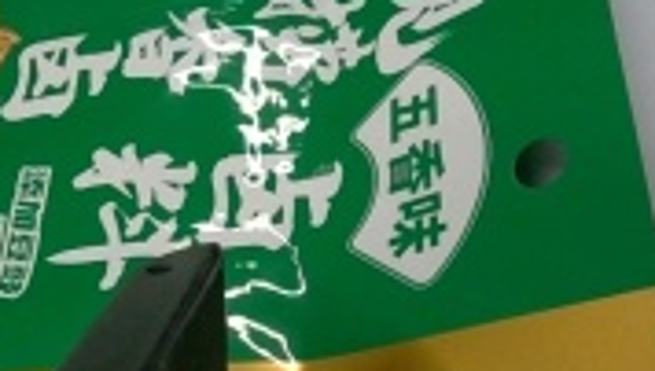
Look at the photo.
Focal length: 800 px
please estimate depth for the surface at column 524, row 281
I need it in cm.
11
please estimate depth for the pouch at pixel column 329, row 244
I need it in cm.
13
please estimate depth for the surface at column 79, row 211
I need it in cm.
15
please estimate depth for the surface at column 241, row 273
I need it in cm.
13
